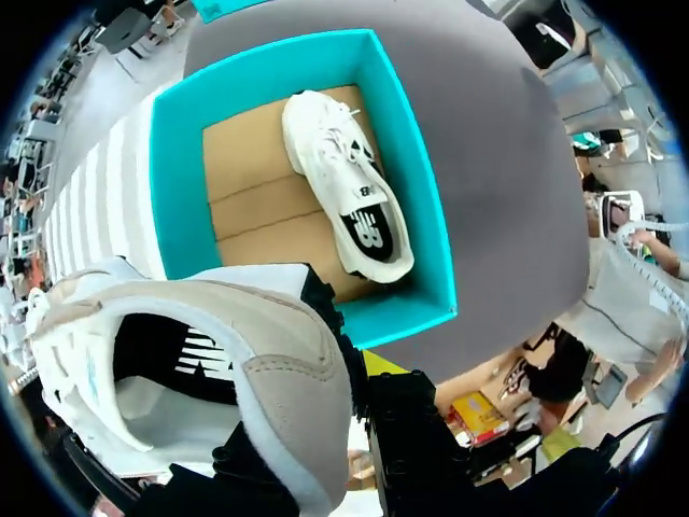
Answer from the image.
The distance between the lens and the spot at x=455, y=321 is 0.376 metres.
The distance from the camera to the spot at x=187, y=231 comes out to 0.251 metres.
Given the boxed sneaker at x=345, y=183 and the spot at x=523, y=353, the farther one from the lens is the spot at x=523, y=353.
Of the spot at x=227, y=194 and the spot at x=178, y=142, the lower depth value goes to the spot at x=178, y=142.
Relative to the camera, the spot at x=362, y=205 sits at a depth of 0.223 metres.
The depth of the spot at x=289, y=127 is 0.253 metres.
